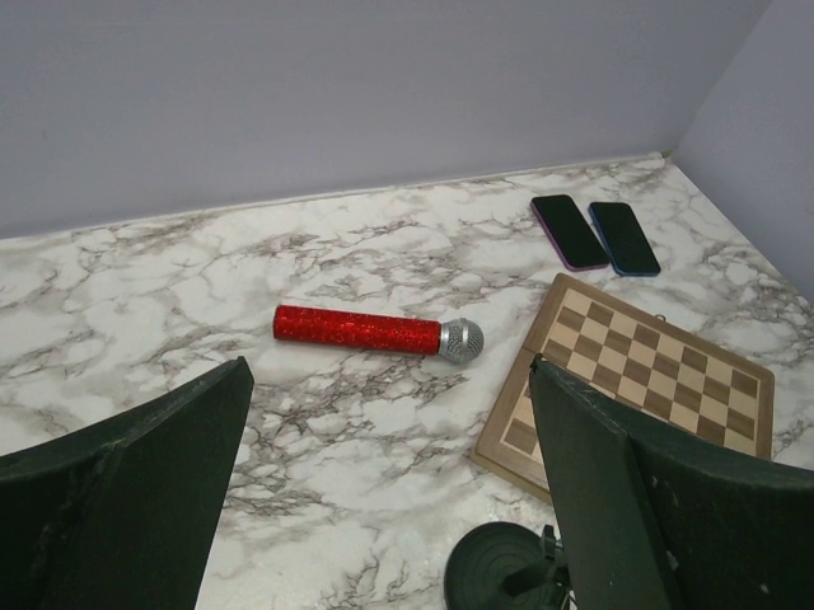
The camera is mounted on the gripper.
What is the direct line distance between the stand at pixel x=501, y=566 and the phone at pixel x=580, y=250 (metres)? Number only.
0.446
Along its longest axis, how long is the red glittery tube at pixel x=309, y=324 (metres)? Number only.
0.181
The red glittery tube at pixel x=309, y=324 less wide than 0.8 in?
Nope.
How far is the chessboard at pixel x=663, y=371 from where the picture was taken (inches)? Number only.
22.9
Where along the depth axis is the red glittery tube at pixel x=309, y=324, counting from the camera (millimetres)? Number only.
544
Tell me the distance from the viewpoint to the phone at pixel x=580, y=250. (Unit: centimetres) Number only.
71.3
